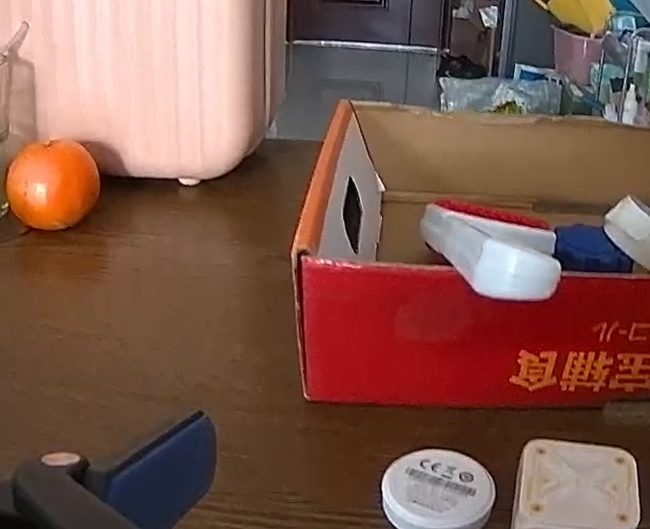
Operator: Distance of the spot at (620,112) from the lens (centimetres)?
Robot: Approximately 194.6cm
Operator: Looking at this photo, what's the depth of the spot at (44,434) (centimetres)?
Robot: Approximately 28.7cm
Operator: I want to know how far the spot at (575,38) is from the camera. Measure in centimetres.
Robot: Approximately 242.9cm
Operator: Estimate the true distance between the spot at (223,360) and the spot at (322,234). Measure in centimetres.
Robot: Approximately 8.1cm
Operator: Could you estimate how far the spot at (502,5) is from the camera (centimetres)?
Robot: Approximately 294.2cm
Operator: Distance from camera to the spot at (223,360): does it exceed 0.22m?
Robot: Yes
